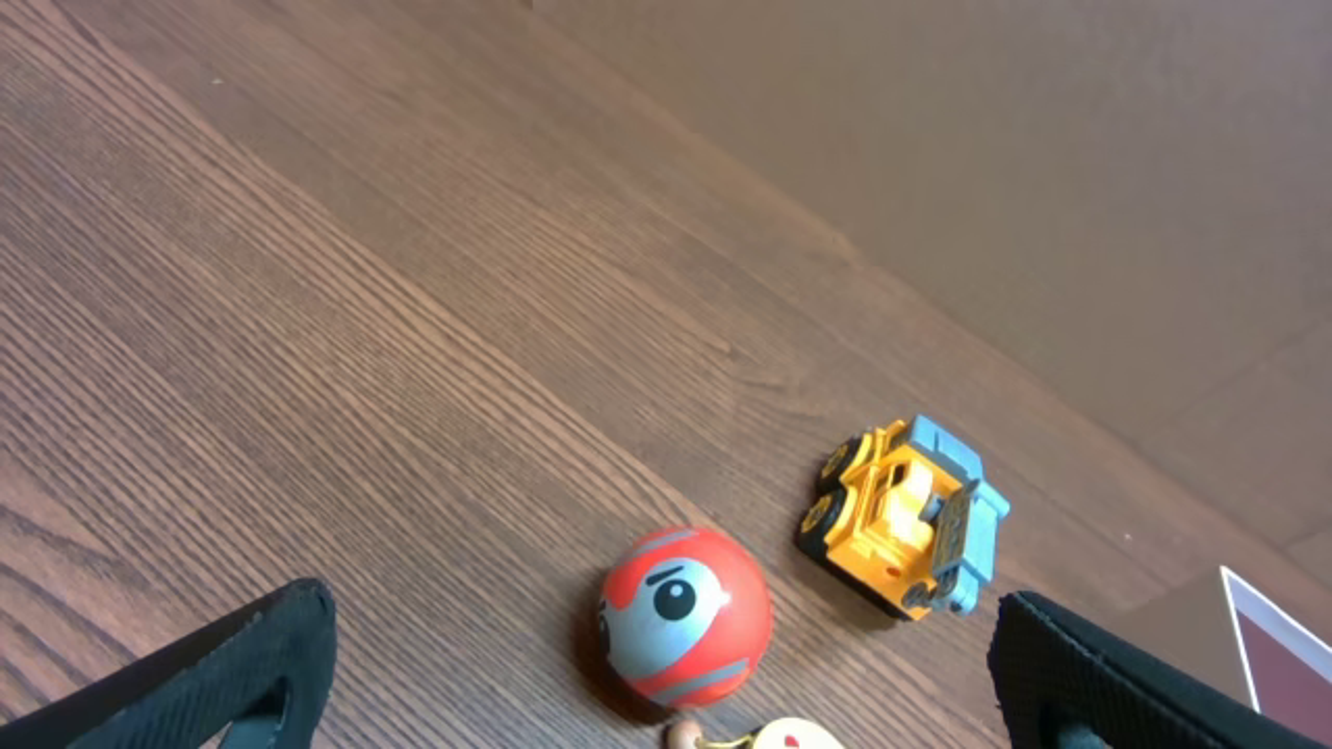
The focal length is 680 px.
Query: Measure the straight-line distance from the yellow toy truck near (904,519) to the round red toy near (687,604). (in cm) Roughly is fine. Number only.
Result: 12
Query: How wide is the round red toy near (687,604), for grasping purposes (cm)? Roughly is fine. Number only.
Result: 6
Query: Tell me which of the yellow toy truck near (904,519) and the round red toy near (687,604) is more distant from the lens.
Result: yellow toy truck
